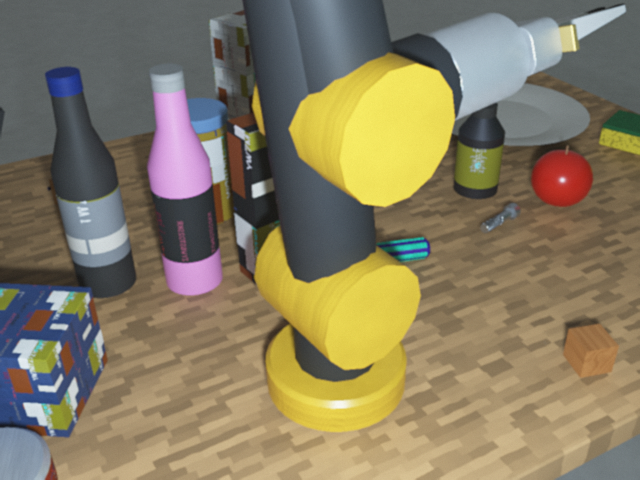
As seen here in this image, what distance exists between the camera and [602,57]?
3.468 meters

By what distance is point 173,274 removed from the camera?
739 millimetres

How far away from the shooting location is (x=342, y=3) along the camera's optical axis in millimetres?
407

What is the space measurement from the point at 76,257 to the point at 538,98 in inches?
30.10

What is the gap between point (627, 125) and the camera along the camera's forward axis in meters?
1.004

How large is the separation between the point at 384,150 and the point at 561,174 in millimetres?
470

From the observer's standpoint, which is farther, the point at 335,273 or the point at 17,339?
the point at 17,339

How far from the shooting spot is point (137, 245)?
0.828m

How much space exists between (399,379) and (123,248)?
31.7cm

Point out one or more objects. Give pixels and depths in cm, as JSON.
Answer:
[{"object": "bottle", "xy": [479, 154], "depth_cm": 87.0}]

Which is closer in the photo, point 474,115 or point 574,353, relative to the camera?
point 574,353

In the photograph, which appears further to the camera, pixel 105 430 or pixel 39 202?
pixel 39 202

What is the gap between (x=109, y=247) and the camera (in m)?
0.718

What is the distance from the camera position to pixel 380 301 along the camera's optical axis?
54.1cm

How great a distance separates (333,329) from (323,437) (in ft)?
0.376

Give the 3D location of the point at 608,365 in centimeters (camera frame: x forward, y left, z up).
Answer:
(63.8, -25.5, -11.1)

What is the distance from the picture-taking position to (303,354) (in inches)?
23.25

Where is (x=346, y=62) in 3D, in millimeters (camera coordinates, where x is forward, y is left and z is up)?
(425, -16, 104)
